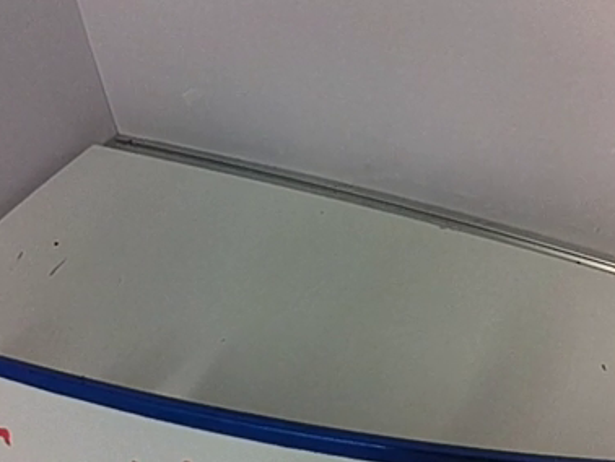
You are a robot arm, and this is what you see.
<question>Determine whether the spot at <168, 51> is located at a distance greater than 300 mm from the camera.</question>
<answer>yep</answer>
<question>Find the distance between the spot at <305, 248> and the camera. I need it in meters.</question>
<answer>0.495 m</answer>
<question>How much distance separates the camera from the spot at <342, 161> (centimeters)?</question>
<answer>57.2 cm</answer>
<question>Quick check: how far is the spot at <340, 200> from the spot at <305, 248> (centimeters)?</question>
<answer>7.4 cm</answer>
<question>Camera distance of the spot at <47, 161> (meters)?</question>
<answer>0.681 m</answer>
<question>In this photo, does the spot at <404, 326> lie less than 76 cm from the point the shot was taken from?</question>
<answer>yep</answer>
